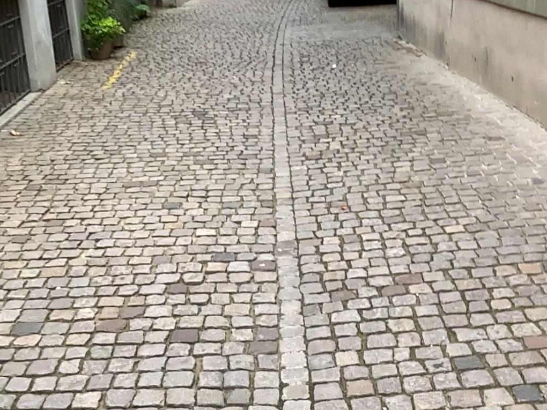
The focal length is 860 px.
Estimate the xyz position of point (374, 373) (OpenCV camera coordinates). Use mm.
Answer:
(336, 558, 2869)

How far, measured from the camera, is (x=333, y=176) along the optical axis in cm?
495

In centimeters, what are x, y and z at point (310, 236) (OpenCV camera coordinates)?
(17, 15, 409)

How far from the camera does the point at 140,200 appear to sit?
4679 mm

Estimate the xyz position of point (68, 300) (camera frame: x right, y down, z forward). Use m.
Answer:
(-0.83, 0.38, 3.50)

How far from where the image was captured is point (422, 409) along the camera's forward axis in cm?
264

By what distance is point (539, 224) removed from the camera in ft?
13.2

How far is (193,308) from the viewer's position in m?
3.41

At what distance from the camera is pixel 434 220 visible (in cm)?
417

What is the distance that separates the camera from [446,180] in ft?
15.6

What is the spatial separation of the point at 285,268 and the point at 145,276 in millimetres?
608

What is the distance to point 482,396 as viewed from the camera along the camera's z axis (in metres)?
2.67

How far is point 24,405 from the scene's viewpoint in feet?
9.10

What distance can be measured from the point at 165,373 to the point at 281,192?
195cm
